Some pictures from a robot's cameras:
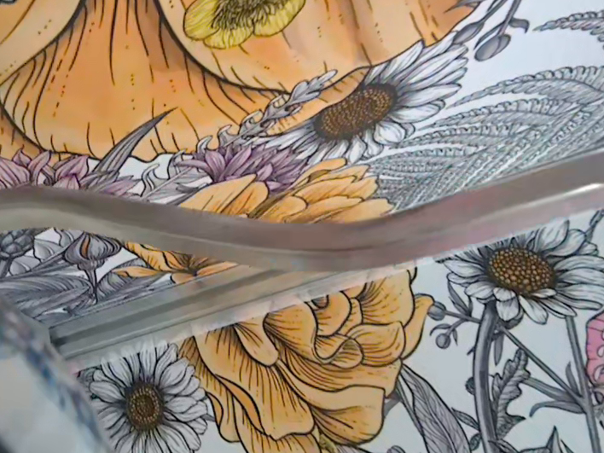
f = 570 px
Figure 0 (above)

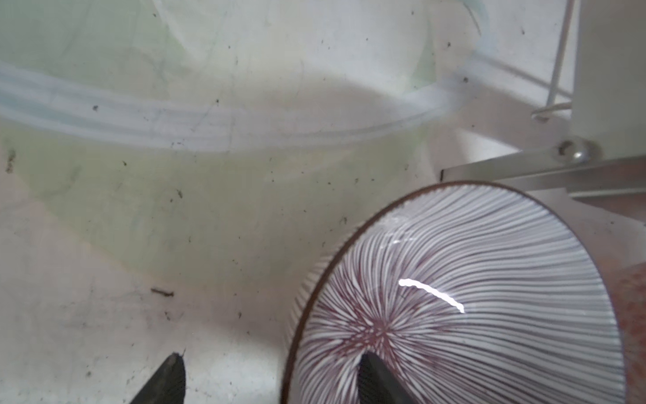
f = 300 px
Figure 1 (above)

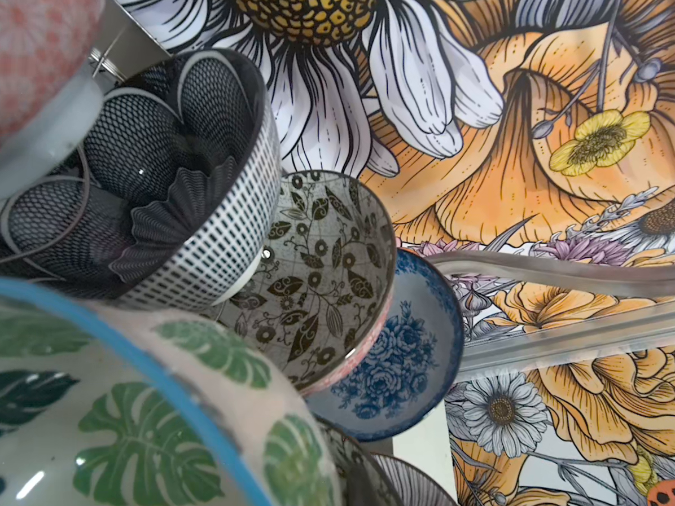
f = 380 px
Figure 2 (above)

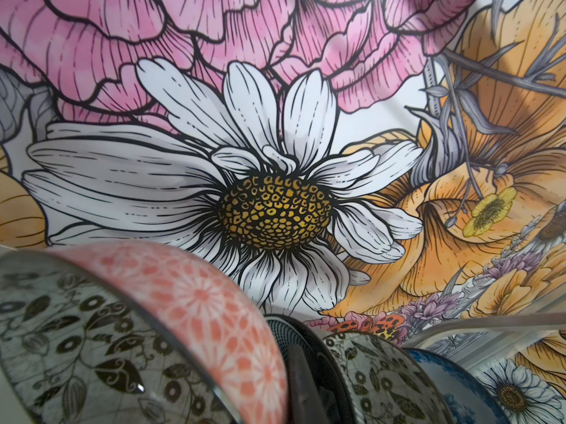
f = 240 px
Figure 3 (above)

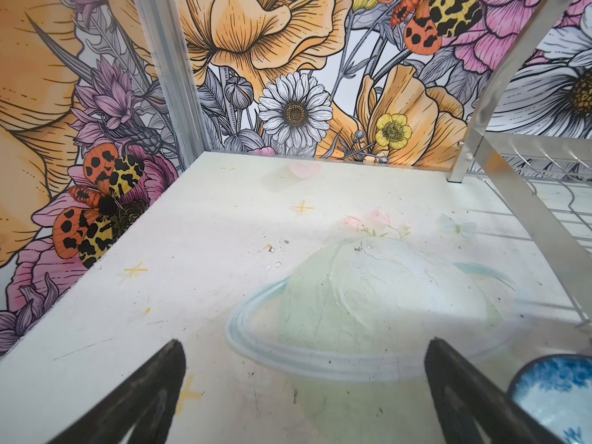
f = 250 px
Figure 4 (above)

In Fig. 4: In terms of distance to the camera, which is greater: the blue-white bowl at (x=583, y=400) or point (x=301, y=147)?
My answer is point (x=301, y=147).
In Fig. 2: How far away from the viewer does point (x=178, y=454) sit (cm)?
Depth: 11.7 cm.
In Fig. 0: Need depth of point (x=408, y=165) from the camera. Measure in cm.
Depth: 50.1 cm.
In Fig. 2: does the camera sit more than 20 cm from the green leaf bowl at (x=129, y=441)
no
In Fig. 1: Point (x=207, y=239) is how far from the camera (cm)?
It's 11.6 cm away.
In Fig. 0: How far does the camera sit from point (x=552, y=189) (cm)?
I'd say 18.9 cm.
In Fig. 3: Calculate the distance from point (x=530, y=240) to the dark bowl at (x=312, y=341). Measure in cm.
Close to 39.5 cm.
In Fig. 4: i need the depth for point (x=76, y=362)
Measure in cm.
Close to 20.4 cm.
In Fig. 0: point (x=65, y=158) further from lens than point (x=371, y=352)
no
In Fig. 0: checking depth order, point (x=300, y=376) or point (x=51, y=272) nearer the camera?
Point (x=51, y=272) is the nearer one.
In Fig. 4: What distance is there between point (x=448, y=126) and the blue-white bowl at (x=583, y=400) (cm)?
Approximately 35.8 cm.
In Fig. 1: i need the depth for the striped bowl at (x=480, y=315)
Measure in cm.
Maybe 13.0 cm.
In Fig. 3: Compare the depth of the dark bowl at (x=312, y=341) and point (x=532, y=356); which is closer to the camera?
The dark bowl at (x=312, y=341) is closer to the camera.
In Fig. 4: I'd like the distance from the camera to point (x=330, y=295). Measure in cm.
I'd estimate 23.8 cm.
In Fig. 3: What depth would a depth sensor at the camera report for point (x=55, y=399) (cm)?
I'd estimate 9.6 cm.
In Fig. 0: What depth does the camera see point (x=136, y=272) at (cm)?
Somewhere near 50.8 cm.
